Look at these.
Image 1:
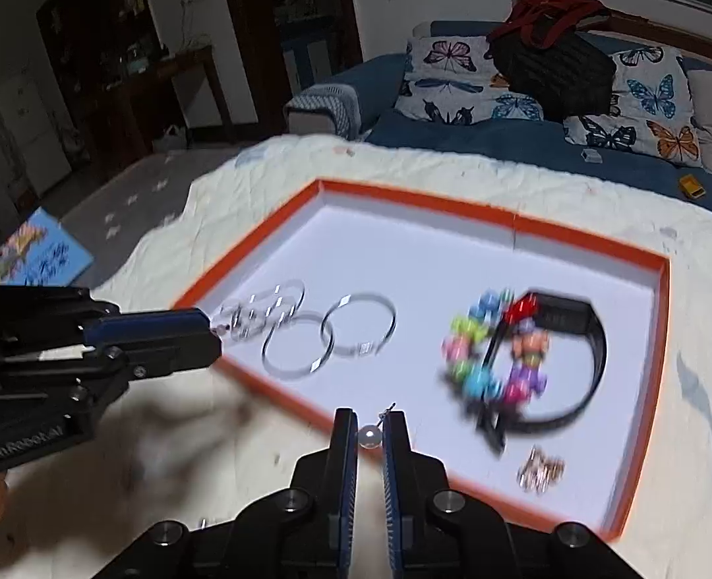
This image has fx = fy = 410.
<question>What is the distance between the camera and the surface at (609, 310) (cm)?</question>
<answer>Estimated at 21.9 cm.</answer>
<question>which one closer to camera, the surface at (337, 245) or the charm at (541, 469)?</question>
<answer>Pretty sure it's the charm at (541, 469).</answer>
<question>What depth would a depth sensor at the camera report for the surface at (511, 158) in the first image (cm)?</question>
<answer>The camera is 110.5 cm from the surface at (511, 158) in the first image.</answer>
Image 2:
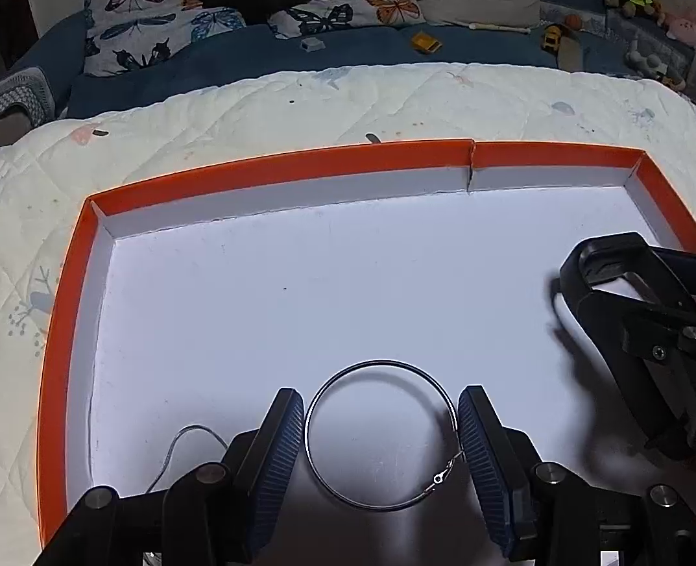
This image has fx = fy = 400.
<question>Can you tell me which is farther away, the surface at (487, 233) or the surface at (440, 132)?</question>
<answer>That's the surface at (440, 132).</answer>
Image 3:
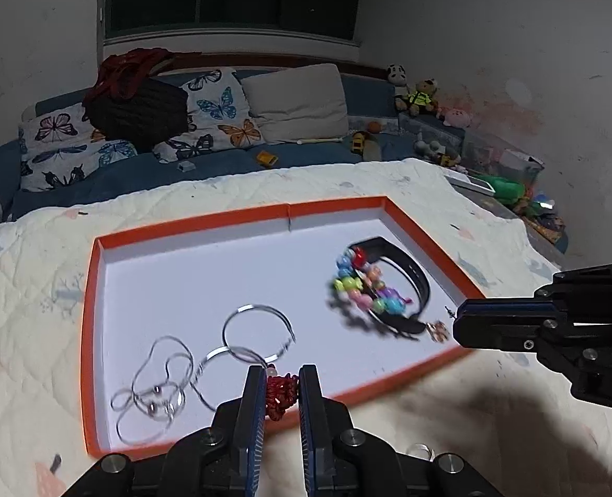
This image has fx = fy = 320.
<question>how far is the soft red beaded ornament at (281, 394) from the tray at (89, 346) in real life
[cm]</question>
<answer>About 14.5 cm apart.</answer>
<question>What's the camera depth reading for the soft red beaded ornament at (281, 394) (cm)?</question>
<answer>Its depth is about 11.1 cm.</answer>
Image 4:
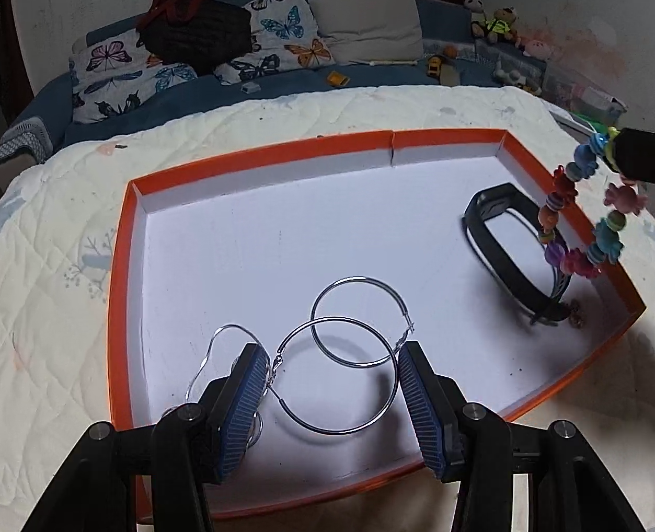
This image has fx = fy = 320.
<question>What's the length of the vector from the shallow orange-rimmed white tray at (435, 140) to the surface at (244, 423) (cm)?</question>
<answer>I'd say 22.4 cm.</answer>
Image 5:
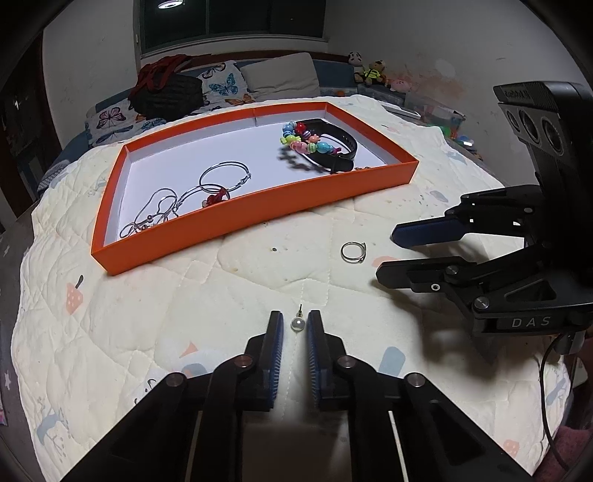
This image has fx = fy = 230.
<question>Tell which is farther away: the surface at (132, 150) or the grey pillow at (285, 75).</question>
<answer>The grey pillow at (285, 75) is farther.</answer>
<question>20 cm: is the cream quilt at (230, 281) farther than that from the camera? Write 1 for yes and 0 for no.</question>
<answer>0</answer>
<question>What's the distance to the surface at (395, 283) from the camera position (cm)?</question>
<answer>13.0 cm from the camera.</answer>
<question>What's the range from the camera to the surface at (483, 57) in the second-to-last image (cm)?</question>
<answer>144.9 cm.</answer>
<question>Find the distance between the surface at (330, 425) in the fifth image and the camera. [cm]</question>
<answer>9.1 cm, roughly.</answer>
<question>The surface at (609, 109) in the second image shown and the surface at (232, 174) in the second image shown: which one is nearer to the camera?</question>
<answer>It looks like the surface at (232, 174) in the second image shown is nearer.</answer>
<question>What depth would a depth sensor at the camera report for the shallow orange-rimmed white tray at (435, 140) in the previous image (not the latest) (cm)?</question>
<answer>It's about 22.2 cm away.</answer>
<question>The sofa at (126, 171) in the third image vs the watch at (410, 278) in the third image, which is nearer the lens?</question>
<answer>Should be the watch.</answer>
